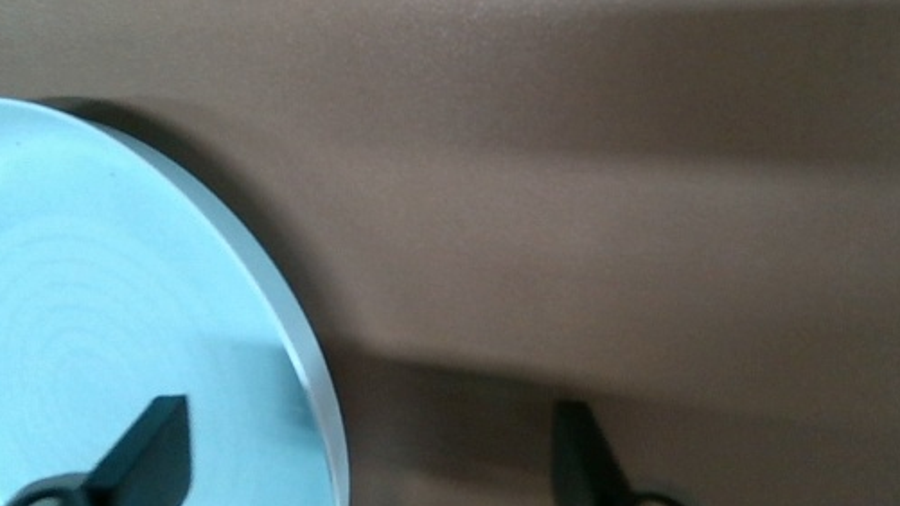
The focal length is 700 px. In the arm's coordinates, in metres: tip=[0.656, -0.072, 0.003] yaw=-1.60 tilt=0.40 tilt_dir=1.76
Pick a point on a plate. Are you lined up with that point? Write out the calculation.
Plate: pixel (45, 277)
Where the gripper would land: (387, 412)
Offset right in the picture ~ -0.104 m
Offset up in the picture ~ 0.024 m
Picture right, in the arm's axes = (cos(yaw), sin(yaw)) = (cos(-1.60), sin(-1.60)) = (-0.029, -1.000)
Picture up, in the arm's axes = (-sin(yaw), cos(yaw)) = (1.000, -0.029)
Move = offset right * picture right + offset up * picture up = -0.104 * (-0.029, -1.000) + 0.024 * (1.000, -0.029) = (0.027, 0.103) m
New position = tip + move = (0.656, -0.072) + (0.027, 0.103) = (0.683, 0.031) m
Length of the move = sqrt(0.027**2 + 0.103**2) = 0.106 m
Lined up (within 0.02 m)? 0.106 >= 0.02, so no
